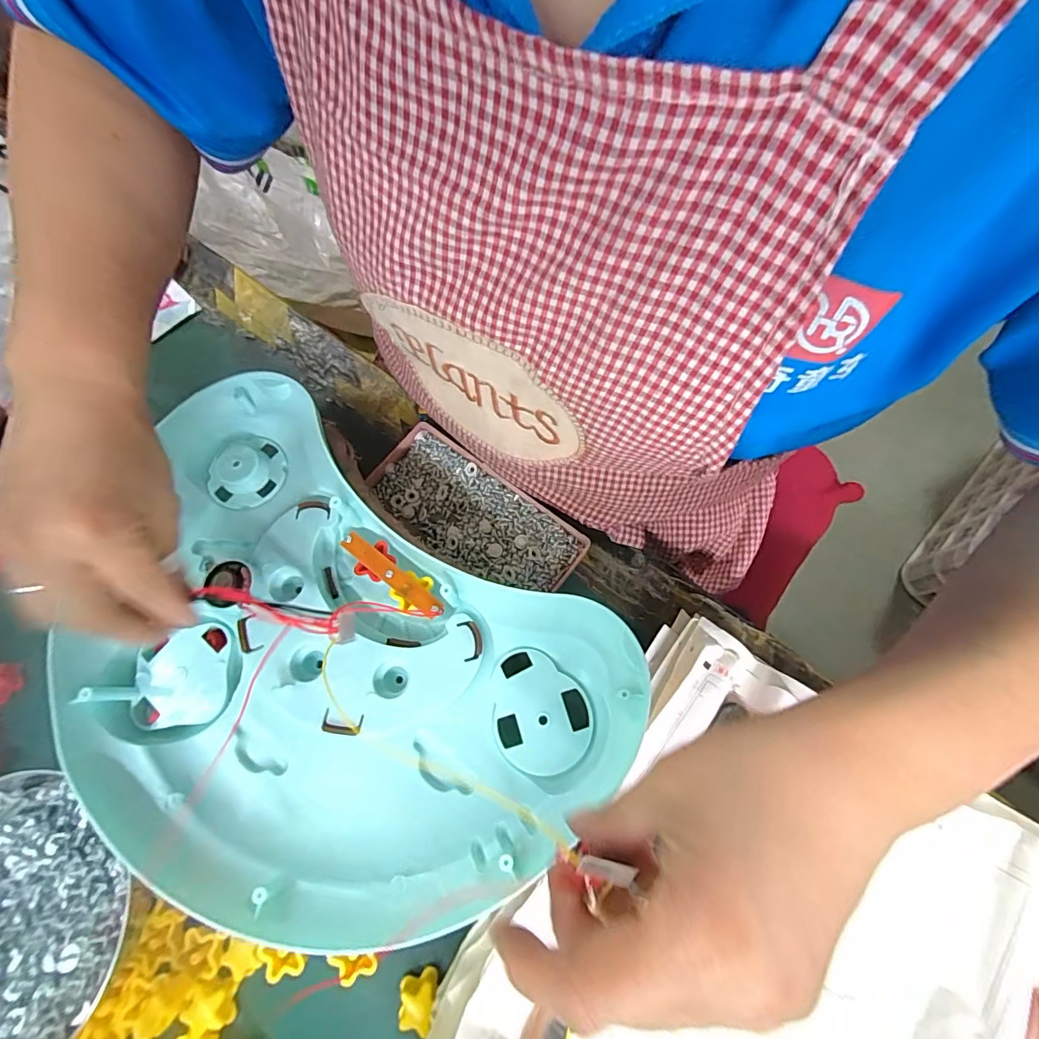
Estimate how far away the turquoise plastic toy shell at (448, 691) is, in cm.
27.6
